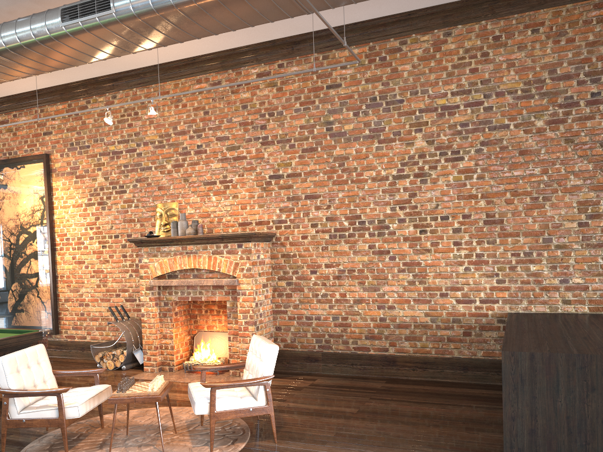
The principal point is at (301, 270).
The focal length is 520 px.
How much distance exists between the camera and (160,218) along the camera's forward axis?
776 cm

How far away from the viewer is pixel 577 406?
3.70 metres

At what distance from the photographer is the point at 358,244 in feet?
21.9

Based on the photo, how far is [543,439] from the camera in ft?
12.4

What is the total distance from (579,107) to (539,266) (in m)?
1.77

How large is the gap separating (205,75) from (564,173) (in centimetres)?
489

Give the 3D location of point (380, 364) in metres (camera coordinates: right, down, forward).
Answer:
(1.00, 1.19, 6.63)

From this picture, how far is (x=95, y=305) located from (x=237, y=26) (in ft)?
17.6

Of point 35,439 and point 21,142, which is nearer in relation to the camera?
point 35,439

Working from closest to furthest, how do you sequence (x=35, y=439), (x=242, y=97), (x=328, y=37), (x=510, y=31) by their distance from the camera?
1. (x=35, y=439)
2. (x=510, y=31)
3. (x=328, y=37)
4. (x=242, y=97)

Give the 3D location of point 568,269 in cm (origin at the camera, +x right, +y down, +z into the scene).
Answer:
(295, -1, 576)

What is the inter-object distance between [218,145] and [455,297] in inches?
152

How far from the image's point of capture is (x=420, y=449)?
422 cm

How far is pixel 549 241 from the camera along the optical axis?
582 centimetres

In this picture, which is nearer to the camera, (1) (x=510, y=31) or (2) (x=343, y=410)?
(2) (x=343, y=410)

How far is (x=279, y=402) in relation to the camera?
5.70m

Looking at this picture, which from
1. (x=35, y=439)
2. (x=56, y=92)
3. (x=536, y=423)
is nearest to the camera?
(x=536, y=423)

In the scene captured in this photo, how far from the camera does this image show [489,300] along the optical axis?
6.10m

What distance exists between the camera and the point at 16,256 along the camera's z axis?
8990mm

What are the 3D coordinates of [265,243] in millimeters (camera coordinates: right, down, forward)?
(-487, -359, 7029)

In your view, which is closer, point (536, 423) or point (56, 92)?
point (536, 423)

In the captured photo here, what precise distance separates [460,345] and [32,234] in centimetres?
710

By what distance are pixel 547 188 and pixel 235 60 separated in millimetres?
4356
